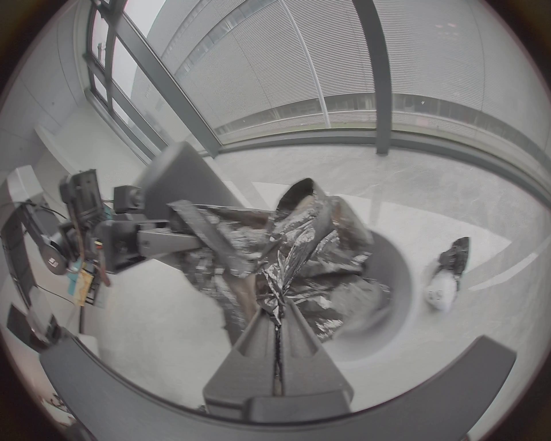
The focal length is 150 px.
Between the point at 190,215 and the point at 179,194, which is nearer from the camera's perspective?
the point at 190,215

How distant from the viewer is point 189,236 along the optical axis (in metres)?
0.136

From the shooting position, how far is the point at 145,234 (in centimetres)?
11.8

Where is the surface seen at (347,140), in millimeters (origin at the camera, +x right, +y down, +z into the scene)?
(367, -417, 668)

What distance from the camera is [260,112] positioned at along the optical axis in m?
0.849

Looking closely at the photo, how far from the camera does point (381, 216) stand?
0.436m

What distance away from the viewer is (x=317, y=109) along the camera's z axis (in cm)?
67.1

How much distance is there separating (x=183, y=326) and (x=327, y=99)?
128.1 cm

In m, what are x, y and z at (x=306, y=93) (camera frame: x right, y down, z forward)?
(0.157, -0.659, 0.614)

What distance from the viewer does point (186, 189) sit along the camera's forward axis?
26.9 cm

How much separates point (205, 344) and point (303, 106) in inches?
47.70

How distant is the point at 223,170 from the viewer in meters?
1.114

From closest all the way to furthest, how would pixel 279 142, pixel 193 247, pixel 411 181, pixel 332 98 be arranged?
pixel 193 247 → pixel 411 181 → pixel 332 98 → pixel 279 142

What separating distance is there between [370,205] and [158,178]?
60.6 cm

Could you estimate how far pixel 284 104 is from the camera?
0.726m

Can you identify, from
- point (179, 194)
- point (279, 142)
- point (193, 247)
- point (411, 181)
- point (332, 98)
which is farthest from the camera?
point (279, 142)

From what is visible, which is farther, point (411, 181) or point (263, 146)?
point (263, 146)

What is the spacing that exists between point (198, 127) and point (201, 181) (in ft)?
4.084

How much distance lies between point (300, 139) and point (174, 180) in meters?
0.779

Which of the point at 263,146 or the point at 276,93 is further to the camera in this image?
the point at 263,146

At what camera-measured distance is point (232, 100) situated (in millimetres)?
830

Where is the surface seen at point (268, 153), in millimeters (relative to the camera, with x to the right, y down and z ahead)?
(-57, -462, 956)

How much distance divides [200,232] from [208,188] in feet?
0.741
